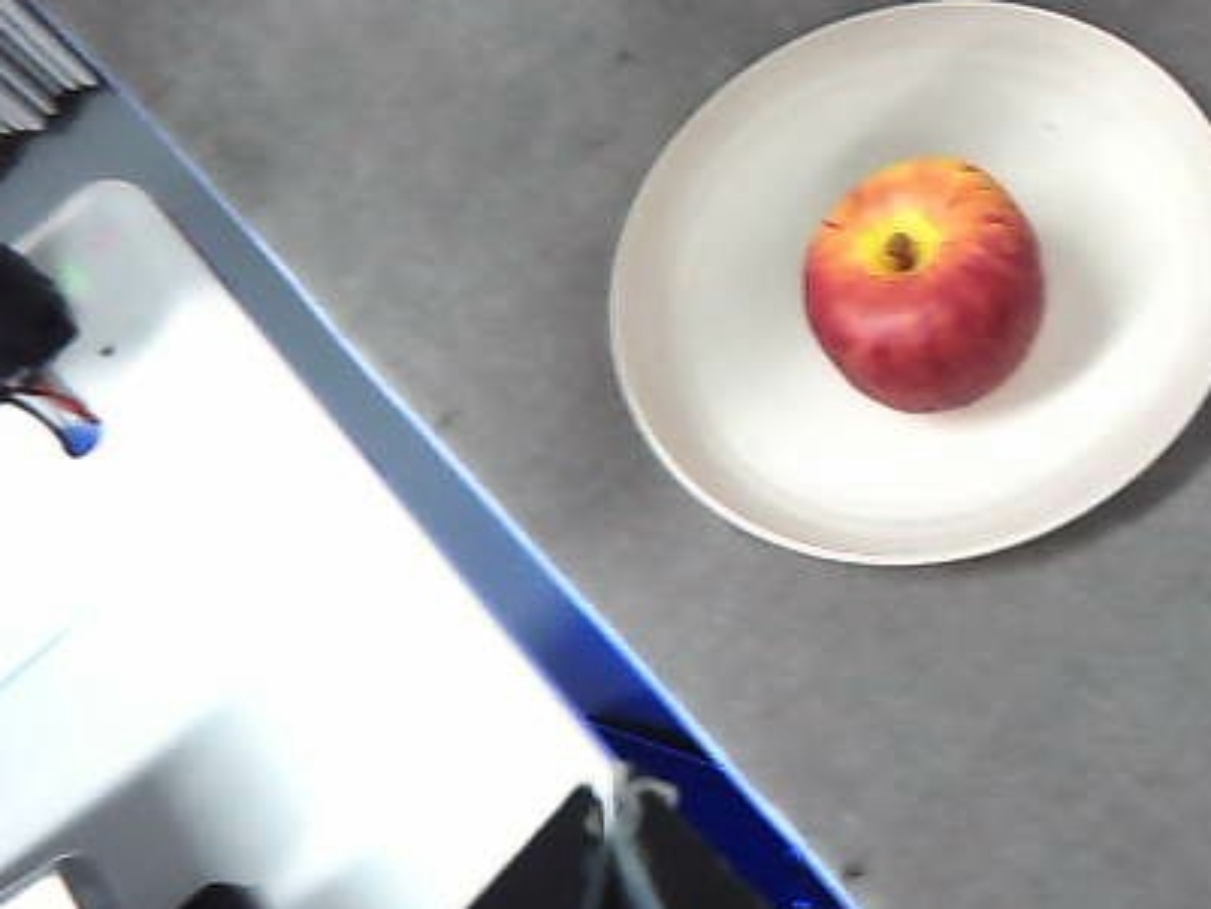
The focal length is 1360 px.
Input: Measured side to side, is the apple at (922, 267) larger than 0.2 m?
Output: No.
